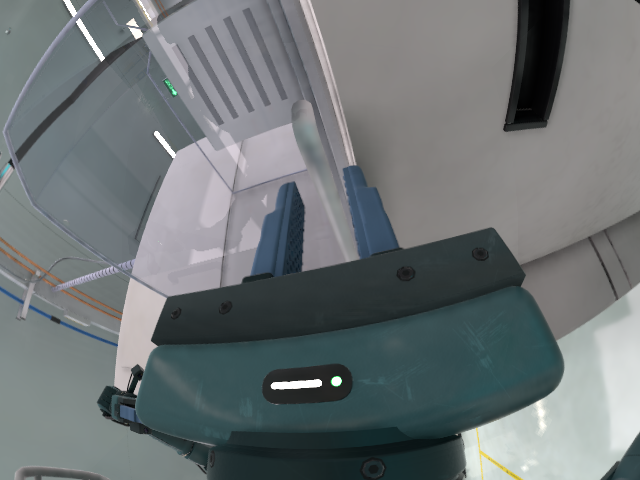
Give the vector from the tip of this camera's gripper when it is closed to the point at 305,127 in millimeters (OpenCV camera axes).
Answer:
(-10, -31, -20)

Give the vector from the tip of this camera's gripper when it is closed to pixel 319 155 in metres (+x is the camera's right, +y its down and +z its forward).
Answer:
(-0.002, -0.017, -0.010)

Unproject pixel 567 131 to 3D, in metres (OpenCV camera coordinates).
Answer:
(0.227, -0.100, 0.136)

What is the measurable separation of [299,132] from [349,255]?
0.436 ft

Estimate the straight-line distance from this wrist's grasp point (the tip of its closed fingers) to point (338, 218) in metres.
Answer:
0.043

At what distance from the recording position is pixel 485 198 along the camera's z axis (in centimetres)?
20.9

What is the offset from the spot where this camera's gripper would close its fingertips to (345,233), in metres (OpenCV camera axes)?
(0.019, 0.026, 0.056)

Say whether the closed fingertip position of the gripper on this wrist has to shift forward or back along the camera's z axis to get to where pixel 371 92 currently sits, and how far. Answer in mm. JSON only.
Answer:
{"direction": "back", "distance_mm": 27}

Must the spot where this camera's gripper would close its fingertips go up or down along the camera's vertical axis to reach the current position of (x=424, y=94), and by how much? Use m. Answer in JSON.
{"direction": "up", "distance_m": 0.055}

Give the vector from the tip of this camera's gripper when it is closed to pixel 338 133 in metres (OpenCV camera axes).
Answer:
(0.016, -0.073, 0.082)

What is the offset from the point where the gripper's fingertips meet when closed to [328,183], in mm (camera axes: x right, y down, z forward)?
(4, -5, 9)

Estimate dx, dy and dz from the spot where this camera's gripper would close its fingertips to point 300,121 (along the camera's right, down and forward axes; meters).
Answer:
(-0.013, -0.035, -0.020)

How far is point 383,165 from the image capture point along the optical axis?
0.170 meters

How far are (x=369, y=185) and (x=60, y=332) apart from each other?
2.474 metres

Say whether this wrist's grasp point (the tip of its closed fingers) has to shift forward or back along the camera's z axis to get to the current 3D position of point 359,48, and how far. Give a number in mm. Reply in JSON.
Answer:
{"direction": "back", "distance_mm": 49}

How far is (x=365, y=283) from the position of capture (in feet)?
0.199

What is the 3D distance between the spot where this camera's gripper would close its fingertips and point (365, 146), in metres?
0.041

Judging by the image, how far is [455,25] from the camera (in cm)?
8.6

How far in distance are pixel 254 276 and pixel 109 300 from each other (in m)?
2.691

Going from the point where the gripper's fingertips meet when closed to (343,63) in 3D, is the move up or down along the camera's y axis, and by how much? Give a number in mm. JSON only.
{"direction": "up", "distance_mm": 60}
